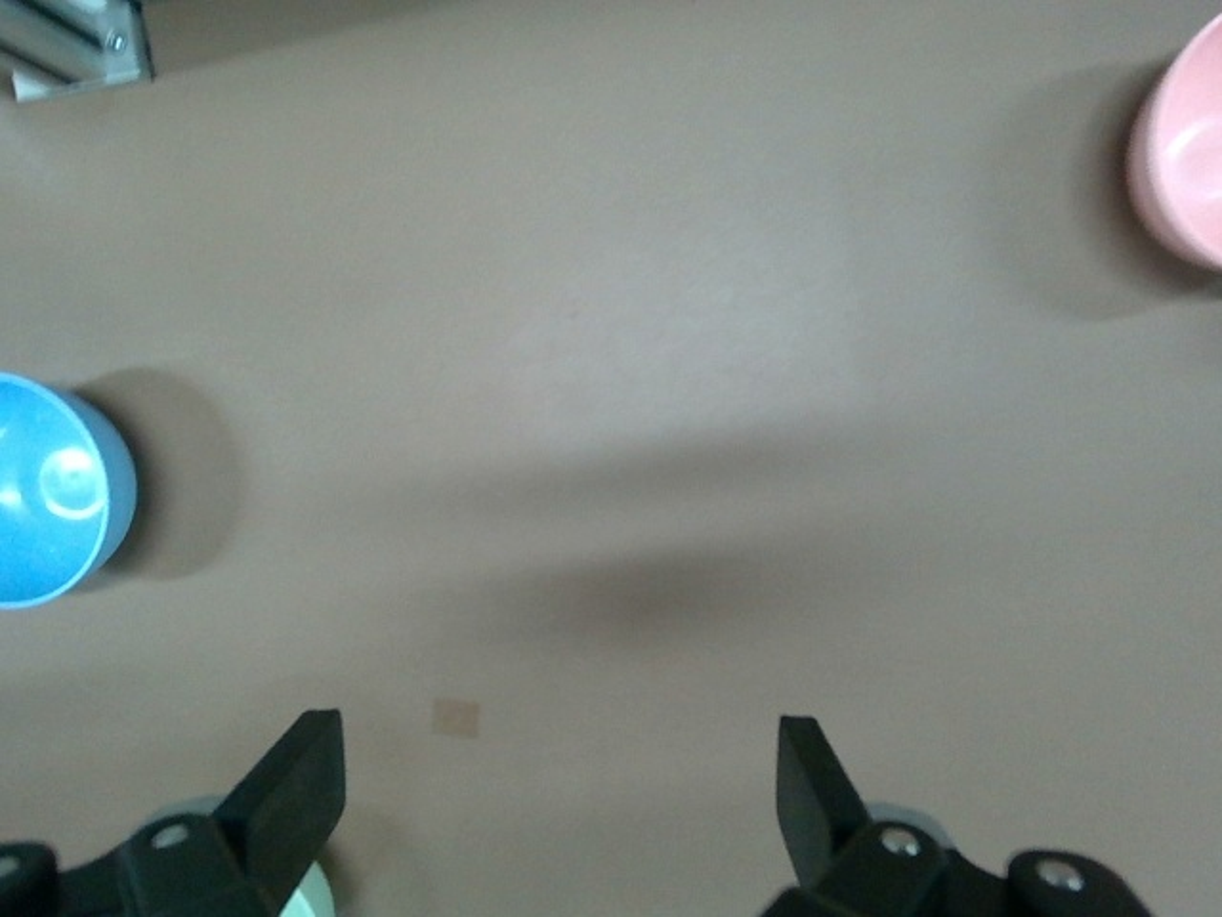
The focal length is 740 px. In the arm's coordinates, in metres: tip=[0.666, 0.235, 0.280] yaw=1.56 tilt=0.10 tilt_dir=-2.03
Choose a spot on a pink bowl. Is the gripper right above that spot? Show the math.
Pink bowl: at (1177, 132)
Where the gripper would land: (637, 528)
Gap right in the image ~ 0.284 m
Gap up in the image ~ 0.211 m
Image right, in the arm's axes = (cos(yaw), sin(yaw)) = (cos(1.56), sin(1.56)) = (0.011, 1.000)
Image up, in the arm's axes = (-sin(yaw), cos(yaw)) = (-1.000, 0.011)
Move = gap right * image right + gap up * image up = 0.284 * (0.011, 1.000) + 0.211 * (-1.000, 0.011) = (-0.208, 0.286) m
New position = tip + move = (0.666, 0.235) + (-0.208, 0.286) = (0.458, 0.521) m
Distance to move = sqrt((-0.208)**2 + 0.286**2) = 0.354 m
Lined up (within 0.02 m)? 0.354 >= 0.02, so no
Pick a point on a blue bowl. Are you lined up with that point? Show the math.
Blue bowl: at (65, 459)
Where the gripper would land: (637, 528)
Gap right in the image ~ -0.357 m
Gap up in the image ~ 0.044 m
Image right, in the arm's axes = (cos(yaw), sin(yaw)) = (cos(1.56), sin(1.56)) = (0.011, 1.000)
Image up, in the arm's axes = (-sin(yaw), cos(yaw)) = (-1.000, 0.011)
Move = gap right * image right + gap up * image up = -0.357 * (0.011, 1.000) + 0.044 * (-1.000, 0.011) = (-0.048, -0.357) m
New position = tip + move = (0.666, 0.235) + (-0.048, -0.357) = (0.618, -0.122) m
Distance to move = sqrt((-0.048)**2 + (-0.357)**2) = 0.360 m
Lined up (within 0.02 m)? 0.360 >= 0.02, so no
